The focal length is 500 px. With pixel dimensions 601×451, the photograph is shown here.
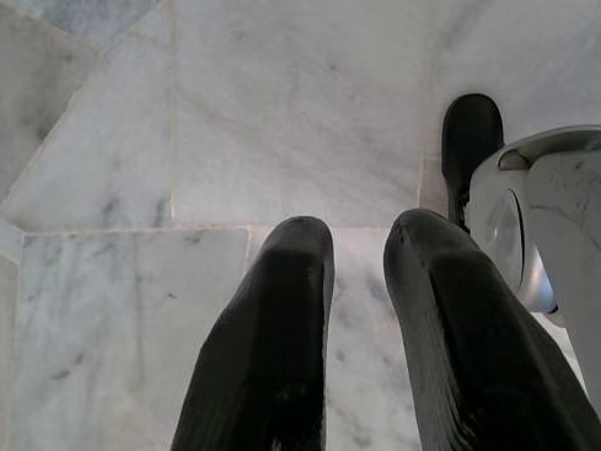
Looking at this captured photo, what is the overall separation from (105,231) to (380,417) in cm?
47.0

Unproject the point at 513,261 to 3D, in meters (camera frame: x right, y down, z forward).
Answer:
(0.122, 0.020, 0.283)

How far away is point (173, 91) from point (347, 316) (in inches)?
14.99

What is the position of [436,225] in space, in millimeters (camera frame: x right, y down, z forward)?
(24, 0, 86)

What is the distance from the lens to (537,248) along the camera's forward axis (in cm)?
23.3

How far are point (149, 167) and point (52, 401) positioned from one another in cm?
41.0

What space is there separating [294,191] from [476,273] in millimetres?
600

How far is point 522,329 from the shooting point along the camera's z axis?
0.06 meters

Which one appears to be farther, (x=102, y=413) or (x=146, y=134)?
(x=102, y=413)

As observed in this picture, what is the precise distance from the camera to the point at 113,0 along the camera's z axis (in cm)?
65.4

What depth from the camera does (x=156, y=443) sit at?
79.8cm

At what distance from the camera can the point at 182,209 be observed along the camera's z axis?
70.2 cm

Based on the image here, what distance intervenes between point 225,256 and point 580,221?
56.6 centimetres

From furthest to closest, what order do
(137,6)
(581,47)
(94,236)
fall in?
(94,236) → (137,6) → (581,47)

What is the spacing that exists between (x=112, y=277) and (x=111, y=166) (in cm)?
16.1

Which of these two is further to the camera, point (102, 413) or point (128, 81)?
point (102, 413)

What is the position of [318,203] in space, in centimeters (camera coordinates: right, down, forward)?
(2.5, -3.0, 66.4)

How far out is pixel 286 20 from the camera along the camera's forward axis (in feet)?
2.04

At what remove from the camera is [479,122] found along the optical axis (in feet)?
1.93

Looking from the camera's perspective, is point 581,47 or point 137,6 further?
point 137,6

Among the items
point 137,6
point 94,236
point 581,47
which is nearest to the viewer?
point 581,47

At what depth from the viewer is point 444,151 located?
24.23 inches

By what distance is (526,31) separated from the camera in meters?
0.58
